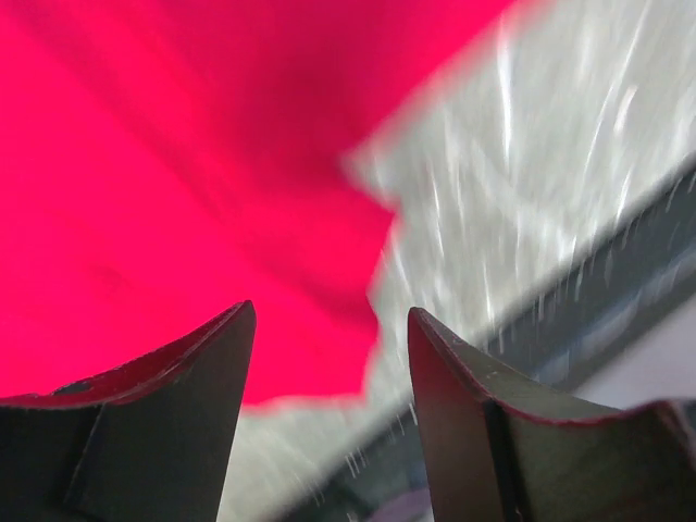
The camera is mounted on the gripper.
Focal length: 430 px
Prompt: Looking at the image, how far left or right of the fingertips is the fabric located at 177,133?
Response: left 7.1cm

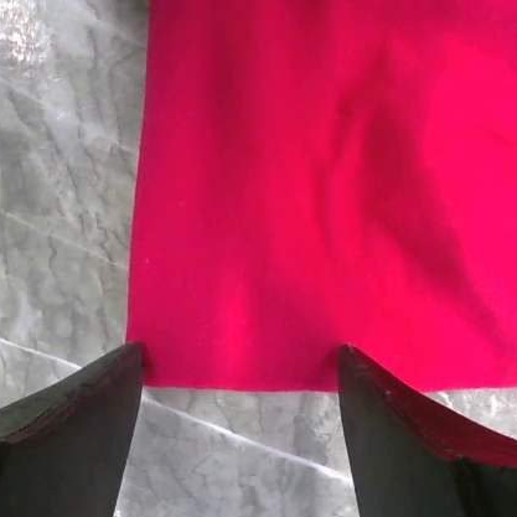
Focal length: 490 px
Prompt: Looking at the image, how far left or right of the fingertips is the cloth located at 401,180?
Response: right 5.0cm

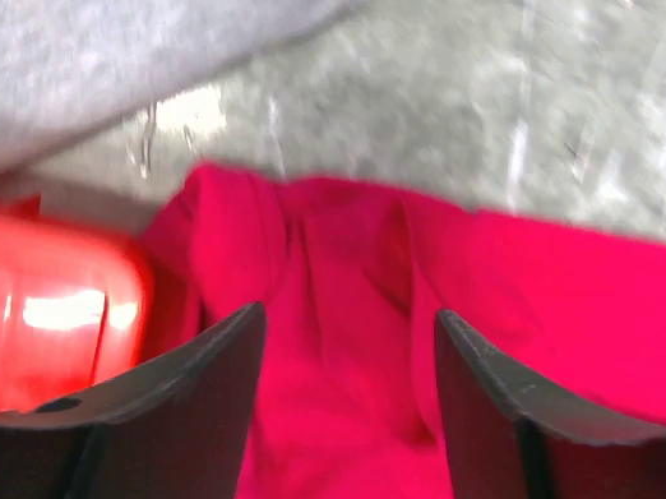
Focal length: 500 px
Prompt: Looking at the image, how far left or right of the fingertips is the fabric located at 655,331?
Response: right 19.0cm

